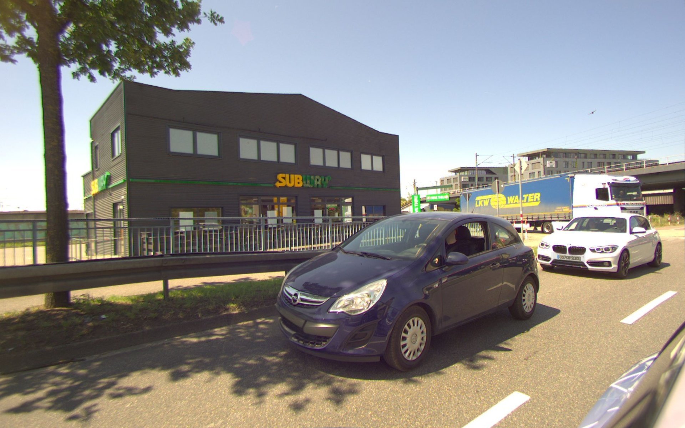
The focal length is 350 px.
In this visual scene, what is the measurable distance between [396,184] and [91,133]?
19.2 m

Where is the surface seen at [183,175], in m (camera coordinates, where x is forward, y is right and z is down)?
(15.72, -6.83, -1.46)

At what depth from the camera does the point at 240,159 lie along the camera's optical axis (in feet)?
57.8

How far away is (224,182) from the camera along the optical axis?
16934 millimetres

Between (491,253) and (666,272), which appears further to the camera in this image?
(666,272)

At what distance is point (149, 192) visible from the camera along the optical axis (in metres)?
14.7

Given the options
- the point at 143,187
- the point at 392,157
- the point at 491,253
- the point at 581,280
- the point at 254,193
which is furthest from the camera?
the point at 392,157

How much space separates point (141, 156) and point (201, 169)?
8.16 ft

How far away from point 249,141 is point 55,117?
45.8 ft

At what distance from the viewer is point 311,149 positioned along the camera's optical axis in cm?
2091

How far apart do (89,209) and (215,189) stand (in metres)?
9.44

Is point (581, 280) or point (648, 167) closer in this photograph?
point (581, 280)

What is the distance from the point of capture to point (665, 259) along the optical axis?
10396mm

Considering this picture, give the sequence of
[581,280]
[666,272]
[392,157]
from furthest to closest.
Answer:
[392,157] → [666,272] → [581,280]

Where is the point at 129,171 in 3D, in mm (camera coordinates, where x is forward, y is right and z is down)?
(14265, -8381, -1500)

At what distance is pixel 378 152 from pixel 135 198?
50.9 feet

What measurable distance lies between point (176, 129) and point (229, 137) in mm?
2470

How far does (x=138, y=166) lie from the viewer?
14.5 m

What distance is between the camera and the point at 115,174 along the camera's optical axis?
51.0 feet

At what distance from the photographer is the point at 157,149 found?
15038 millimetres

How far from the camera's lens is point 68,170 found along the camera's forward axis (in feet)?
14.7

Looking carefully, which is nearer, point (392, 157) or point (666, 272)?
point (666, 272)

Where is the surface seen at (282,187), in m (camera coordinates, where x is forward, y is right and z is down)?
(19.18, -2.99, -1.20)
